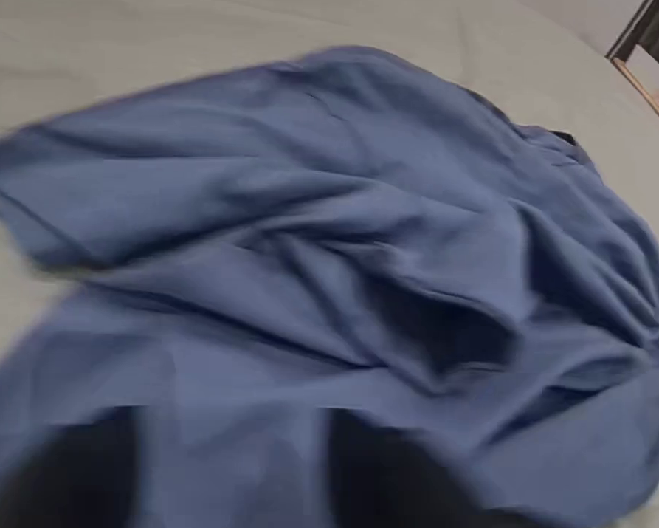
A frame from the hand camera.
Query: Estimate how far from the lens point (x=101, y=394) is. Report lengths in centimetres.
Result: Seen from the camera, point (x=101, y=394) lies at a depth of 13.5 cm.
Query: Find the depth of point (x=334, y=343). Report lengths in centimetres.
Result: From the lens, point (x=334, y=343) is about 17.7 cm away.
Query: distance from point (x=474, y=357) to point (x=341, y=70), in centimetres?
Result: A straight line from point (x=474, y=357) to point (x=341, y=70) would be 21.0 cm long.
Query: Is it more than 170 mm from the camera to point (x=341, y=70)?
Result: Yes.
